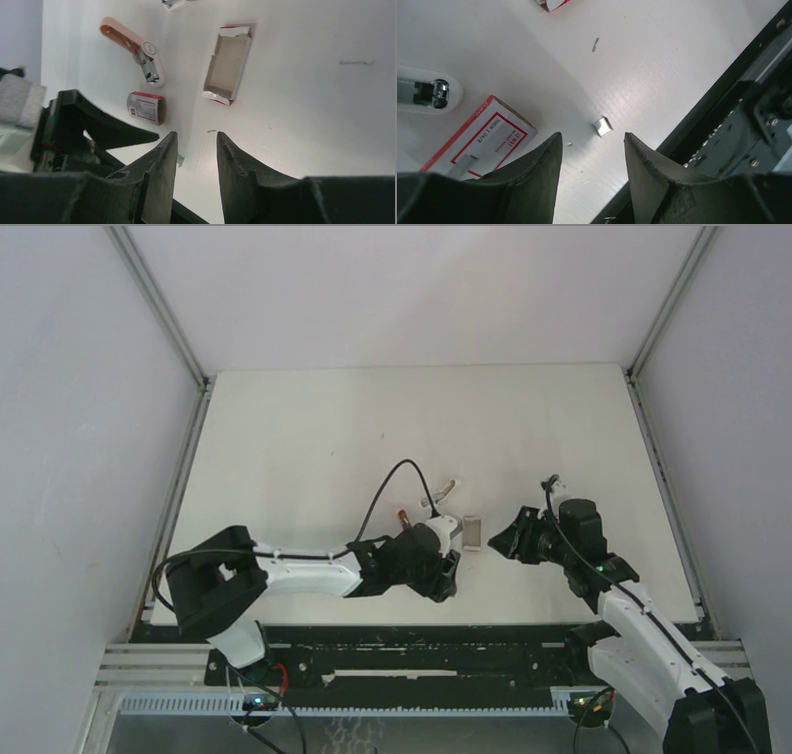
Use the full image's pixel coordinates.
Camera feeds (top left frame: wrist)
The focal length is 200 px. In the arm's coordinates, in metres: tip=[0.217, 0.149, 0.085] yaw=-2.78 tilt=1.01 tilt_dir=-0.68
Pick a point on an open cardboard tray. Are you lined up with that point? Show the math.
Open cardboard tray: at (228, 63)
Where the gripper would land if lowered straight down: (245, 124)
Offset right in the image ≈ -0.020 m
Offset up in the image ≈ 0.065 m
Image right, in the arm's axes = (cos(yaw), sin(yaw)) = (cos(-2.78), sin(-2.78)) = (-0.935, -0.354)
Image up, in the arm's axes = (-sin(yaw), cos(yaw)) = (0.354, -0.935)
Move = offset right · image right + offset up · image up = -0.020 · (-0.935, -0.354) + 0.065 · (0.354, -0.935) = (0.042, -0.054) m
New position = tip + move = (0.217, 0.149) + (0.042, -0.054) = (0.259, 0.095) m
Distance to move = √(0.042² + (-0.054)²) = 0.068 m
Lined up (within 0.02 m)? 0.068 ≥ 0.02, so no
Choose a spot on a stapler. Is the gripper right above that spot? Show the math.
Stapler: at (140, 54)
Where the gripper would land if lowered straight down: (245, 124)
Offset right in the image ≈ -0.150 m
Offset up in the image ≈ 0.090 m
Image right, in the arm's axes = (cos(yaw), sin(yaw)) = (cos(-2.78), sin(-2.78)) = (-0.935, -0.354)
Image up, in the arm's axes = (-sin(yaw), cos(yaw)) = (0.354, -0.935)
Move = offset right · image right + offset up · image up = -0.150 · (-0.935, -0.354) + 0.090 · (0.354, -0.935) = (0.172, -0.031) m
New position = tip + move = (0.217, 0.149) + (0.172, -0.031) = (0.389, 0.118) m
Distance to move = √(0.172² + (-0.031)²) = 0.175 m
Lined up (within 0.02 m)? 0.175 ≥ 0.02, so no
